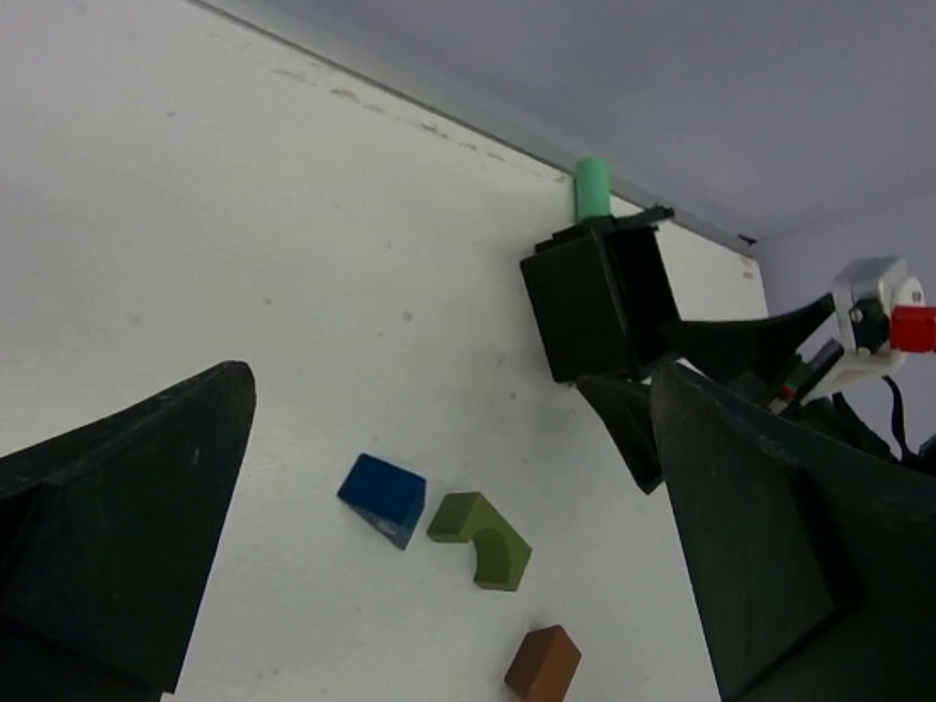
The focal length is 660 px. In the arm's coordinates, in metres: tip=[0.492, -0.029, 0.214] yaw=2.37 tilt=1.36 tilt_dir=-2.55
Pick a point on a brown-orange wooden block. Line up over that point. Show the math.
Brown-orange wooden block: pixel (541, 675)
Where the gripper would land: (121, 501)
Gap right in the picture ≈ 0.258 m
Gap up in the picture ≈ -0.081 m
Picture right, in the arm's axes = (cos(yaw), sin(yaw)) = (cos(2.37), sin(2.37)) = (-0.717, 0.697)
Picture up, in the arm's axes = (-sin(yaw), cos(yaw)) = (-0.697, -0.717)
Move = gap right × picture right + gap up × picture up = 0.258 × (-0.717, 0.697) + (-0.081) × (-0.697, -0.717) = (-0.129, 0.238) m
New position = tip + move = (0.492, -0.029) + (-0.129, 0.238) = (0.363, 0.209) m
Length of the move = √((-0.129)² + 0.238²) = 0.271 m
Lined up before the move (within 0.02 m)? 0.271 ≥ 0.02, so no
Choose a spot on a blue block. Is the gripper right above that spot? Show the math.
Blue block: pixel (386, 493)
Where the gripper would land: (121, 501)
Gap right in the picture ≈ 0.131 m
Gap up in the picture ≈ 0.016 m
Picture right, in the arm's axes = (cos(yaw), sin(yaw)) = (cos(2.37), sin(2.37)) = (-0.717, 0.697)
Picture up, in the arm's axes = (-sin(yaw), cos(yaw)) = (-0.697, -0.717)
Move = gap right × picture right + gap up × picture up = 0.131 × (-0.717, 0.697) + 0.016 × (-0.697, -0.717) = (-0.105, 0.080) m
New position = tip + move = (0.492, -0.029) + (-0.105, 0.080) = (0.387, 0.051) m
Length of the move = √((-0.105)² + 0.080²) = 0.132 m
Lined up (within 0.02 m)? 0.132 ≥ 0.02, so no
